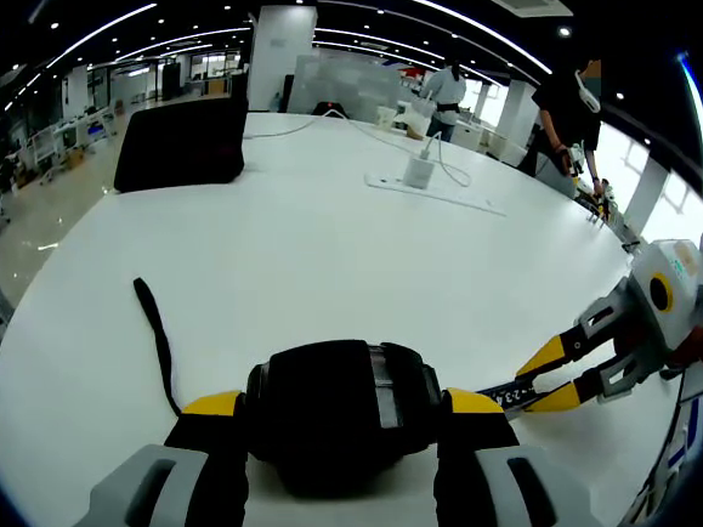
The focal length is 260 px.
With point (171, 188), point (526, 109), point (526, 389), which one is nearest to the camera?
point (526, 389)

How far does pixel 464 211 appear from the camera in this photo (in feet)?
1.398

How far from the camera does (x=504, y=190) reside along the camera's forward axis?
2.087ft

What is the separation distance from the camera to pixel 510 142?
14.341 feet

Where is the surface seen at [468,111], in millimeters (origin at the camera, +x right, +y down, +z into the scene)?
(2485, -3283, 4387)

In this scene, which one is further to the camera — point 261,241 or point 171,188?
point 171,188

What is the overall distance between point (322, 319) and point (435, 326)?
0.101 m

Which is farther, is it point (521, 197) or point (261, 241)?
point (521, 197)

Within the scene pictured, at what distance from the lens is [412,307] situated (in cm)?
23.0

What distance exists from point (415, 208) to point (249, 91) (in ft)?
17.013

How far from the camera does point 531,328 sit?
236 millimetres

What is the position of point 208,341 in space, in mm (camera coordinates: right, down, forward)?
(-108, 58, 166)

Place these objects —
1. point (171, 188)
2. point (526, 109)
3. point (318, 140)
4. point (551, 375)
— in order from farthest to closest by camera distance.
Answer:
point (526, 109)
point (318, 140)
point (171, 188)
point (551, 375)

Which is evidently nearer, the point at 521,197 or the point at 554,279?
the point at 554,279

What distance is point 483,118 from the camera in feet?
16.156

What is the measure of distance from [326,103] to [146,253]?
98.7 centimetres

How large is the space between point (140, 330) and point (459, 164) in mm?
825

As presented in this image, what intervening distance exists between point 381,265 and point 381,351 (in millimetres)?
182

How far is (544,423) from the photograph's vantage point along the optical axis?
0.148 m

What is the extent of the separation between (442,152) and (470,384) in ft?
2.617

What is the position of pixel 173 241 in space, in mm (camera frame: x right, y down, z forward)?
(-201, -28, 239)

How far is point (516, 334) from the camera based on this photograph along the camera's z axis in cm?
22.6

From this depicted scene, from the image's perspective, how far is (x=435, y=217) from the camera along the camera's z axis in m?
0.376
